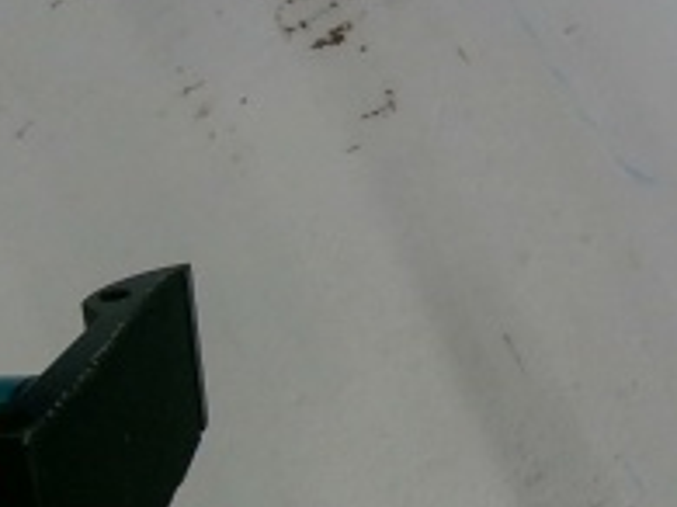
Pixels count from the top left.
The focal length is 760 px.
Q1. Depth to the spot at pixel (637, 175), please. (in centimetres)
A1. About 24.7 centimetres

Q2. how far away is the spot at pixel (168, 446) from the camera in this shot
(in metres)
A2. About 0.095 metres

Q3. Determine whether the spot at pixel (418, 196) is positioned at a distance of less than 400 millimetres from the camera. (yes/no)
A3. Yes

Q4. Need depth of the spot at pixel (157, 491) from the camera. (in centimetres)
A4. About 9.0 centimetres

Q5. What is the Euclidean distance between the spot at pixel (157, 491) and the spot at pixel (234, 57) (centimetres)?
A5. About 21.7 centimetres

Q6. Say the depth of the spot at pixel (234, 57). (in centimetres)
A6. About 28.2 centimetres

